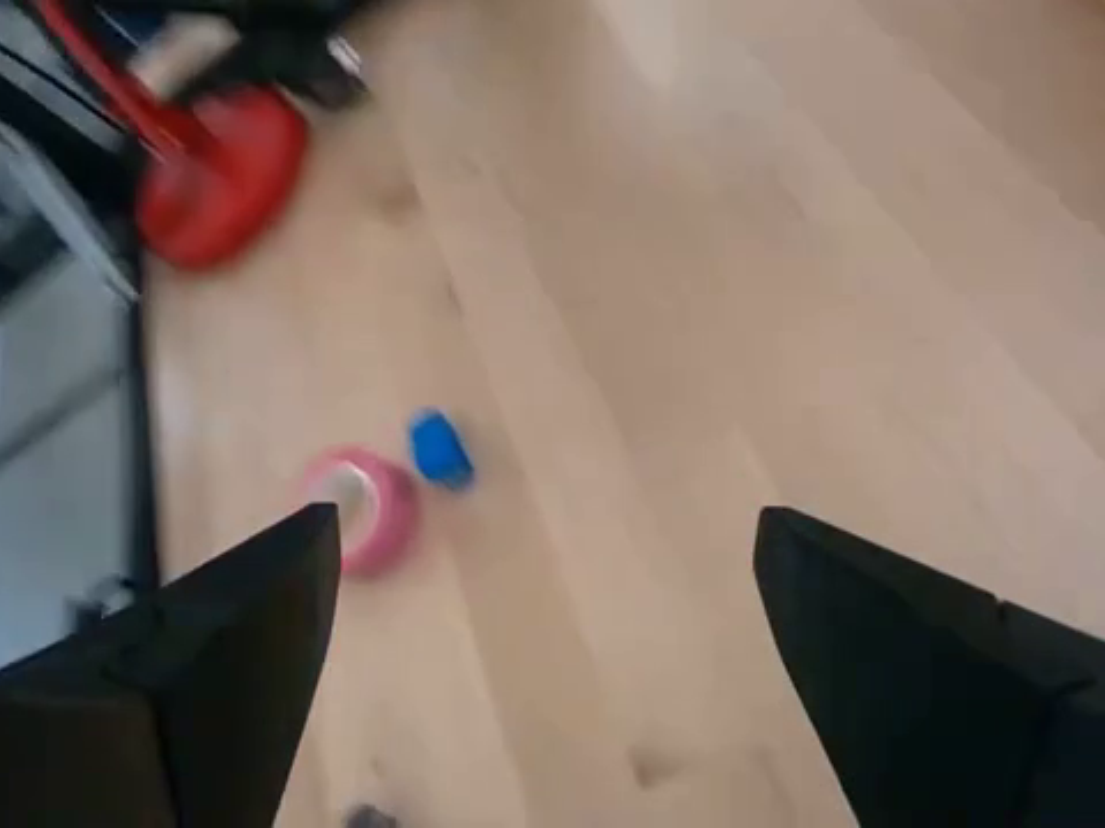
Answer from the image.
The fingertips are 19.7 centimetres off the tabletop.
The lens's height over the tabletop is 29.6 centimetres.
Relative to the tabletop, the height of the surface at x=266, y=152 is 2.3 centimetres.
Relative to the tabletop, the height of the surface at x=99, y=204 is 2.9 centimetres.
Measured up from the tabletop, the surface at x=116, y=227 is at 2.0 centimetres.
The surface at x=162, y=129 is 6.3 centimetres above the tabletop.
